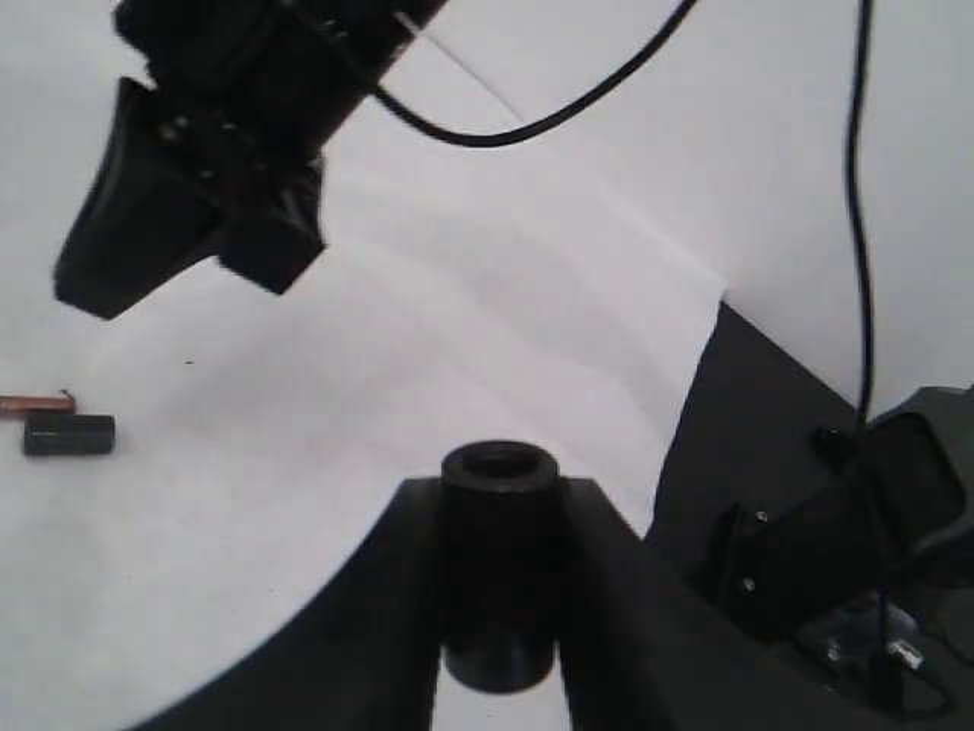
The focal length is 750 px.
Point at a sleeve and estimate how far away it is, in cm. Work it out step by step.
Pixel: (498, 585)
Edges: (503, 440), (506, 693)
Apparent size = √((506 − 503)² + (693 − 440)²) = 253 px
Physical size ≈ 3.6 cm
Depth = focal length × physical size ÷ apparent size = 750 × 3.6 ÷ 253 = 10.7 cm
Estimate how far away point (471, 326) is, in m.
0.532
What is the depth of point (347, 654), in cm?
7.0
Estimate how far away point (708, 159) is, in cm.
71.2
